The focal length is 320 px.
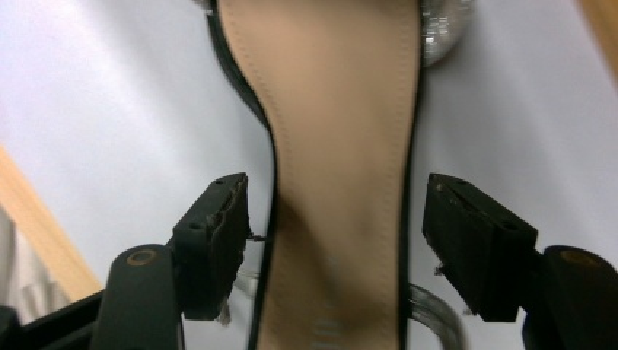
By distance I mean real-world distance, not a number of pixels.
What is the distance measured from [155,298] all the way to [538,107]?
0.16 m

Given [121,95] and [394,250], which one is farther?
[121,95]

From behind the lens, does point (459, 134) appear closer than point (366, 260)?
No

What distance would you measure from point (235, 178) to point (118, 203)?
79mm

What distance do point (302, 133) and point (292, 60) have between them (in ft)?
0.08

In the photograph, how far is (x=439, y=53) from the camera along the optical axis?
11.8cm

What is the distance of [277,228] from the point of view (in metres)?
0.10

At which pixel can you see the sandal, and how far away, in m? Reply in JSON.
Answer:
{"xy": [328, 88], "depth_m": 0.107}

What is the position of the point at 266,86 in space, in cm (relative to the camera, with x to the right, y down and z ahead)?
(-1.4, -3.0, 10.7)

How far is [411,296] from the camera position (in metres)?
0.10

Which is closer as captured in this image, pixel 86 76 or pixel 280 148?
pixel 280 148

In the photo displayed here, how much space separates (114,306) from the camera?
5.4 centimetres

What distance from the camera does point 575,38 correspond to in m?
0.13

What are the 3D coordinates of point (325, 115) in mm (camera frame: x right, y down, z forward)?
(6, -20, 106)

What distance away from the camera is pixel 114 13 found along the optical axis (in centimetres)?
13.2

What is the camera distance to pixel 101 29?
0.435 feet

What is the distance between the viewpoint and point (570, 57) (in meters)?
0.13

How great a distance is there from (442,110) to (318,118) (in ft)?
0.21
